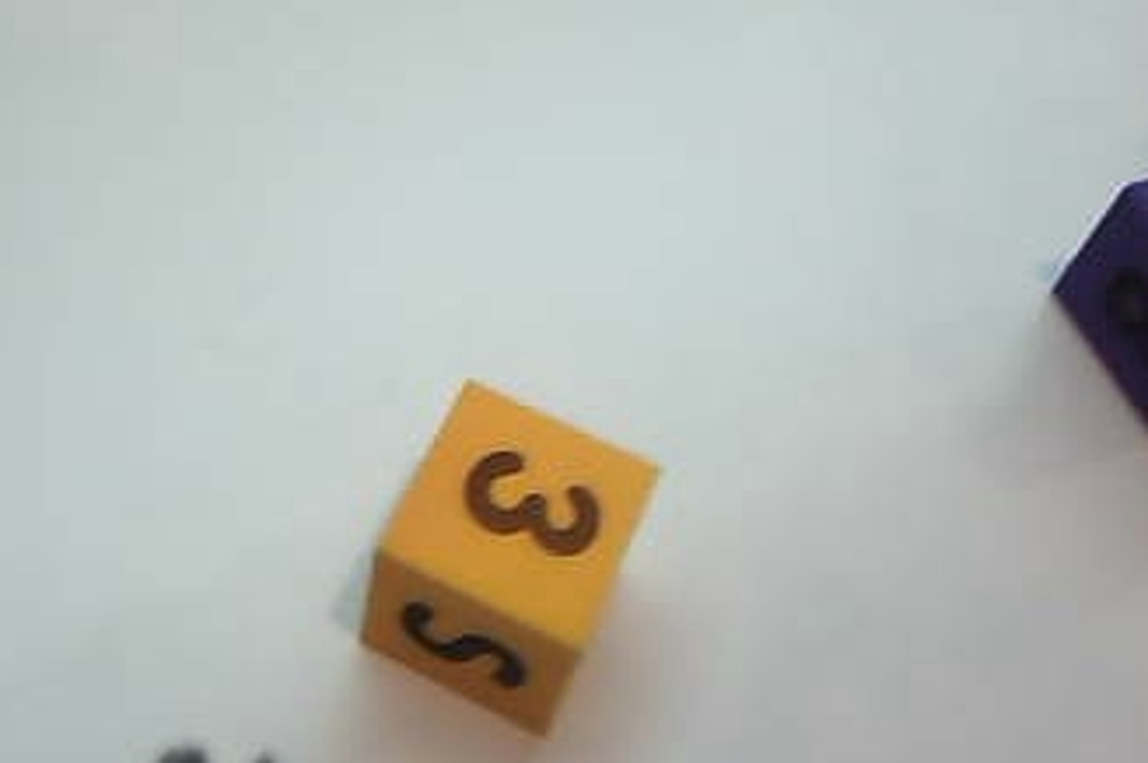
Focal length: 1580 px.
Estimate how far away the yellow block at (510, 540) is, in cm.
37.8
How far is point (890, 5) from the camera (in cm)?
55.3
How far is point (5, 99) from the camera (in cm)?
49.5
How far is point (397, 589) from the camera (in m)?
0.362
